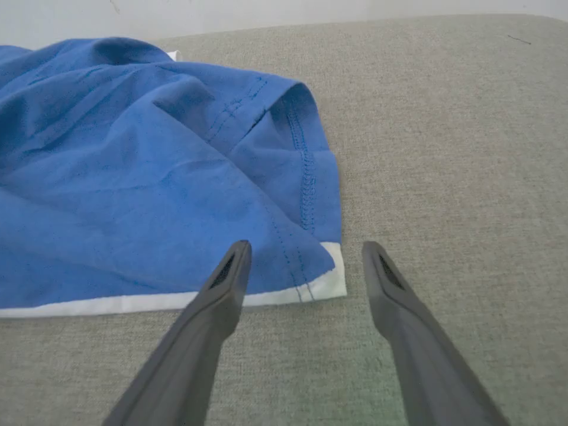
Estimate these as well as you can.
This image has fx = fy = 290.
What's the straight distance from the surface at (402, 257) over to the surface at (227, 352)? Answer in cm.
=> 8.5
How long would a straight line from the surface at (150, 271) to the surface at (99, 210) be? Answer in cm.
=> 4.3
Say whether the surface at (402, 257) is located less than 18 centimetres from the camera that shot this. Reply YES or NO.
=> YES
